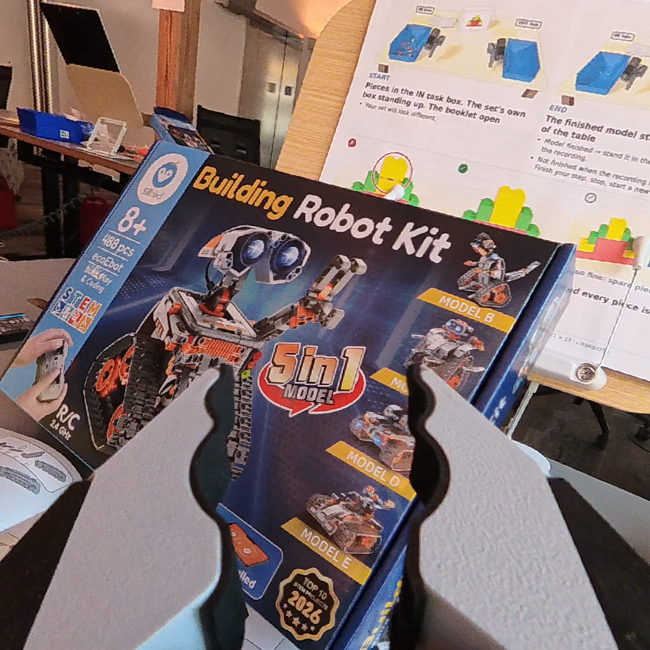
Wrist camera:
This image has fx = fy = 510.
The surface at (x=81, y=90) lies at roughly 250.1 centimeters from the camera.
The surface at (x=38, y=359) is at a depth of 36.0 centimeters.
Judging by eye, the surface at (x=142, y=611) is 6.3 centimeters from the camera.
The distance from the camera to the surface at (x=470, y=365) is 23.5 centimeters.
The surface at (x=589, y=29) is more remote from the camera than the surface at (x=411, y=286) by 9.7 centimeters.
Measured from the camera, the surface at (x=497, y=595) is 6.5 centimeters away.
